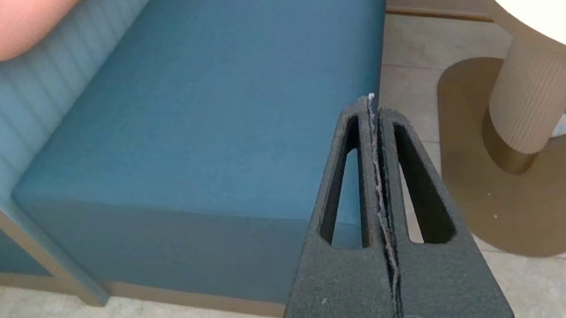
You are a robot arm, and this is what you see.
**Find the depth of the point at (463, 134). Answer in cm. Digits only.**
123

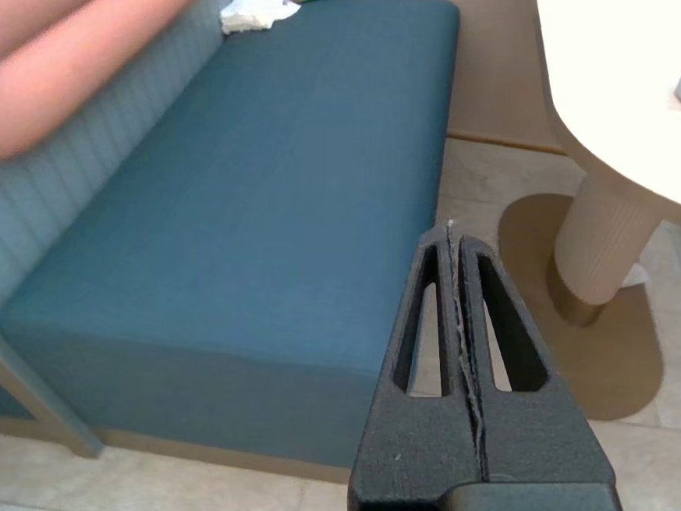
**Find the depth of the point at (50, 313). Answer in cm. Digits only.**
62

